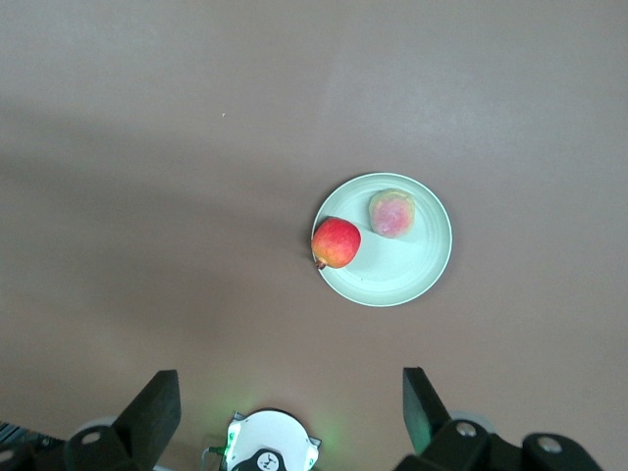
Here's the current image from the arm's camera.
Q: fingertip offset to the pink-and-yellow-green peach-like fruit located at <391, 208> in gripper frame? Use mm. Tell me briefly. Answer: Travel 125 mm to the right, 55 mm up and 407 mm forward.
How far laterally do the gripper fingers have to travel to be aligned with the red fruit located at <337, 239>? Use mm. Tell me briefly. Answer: 46 mm to the right, more or less.
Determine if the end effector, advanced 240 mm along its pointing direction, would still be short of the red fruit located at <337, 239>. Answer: Yes.
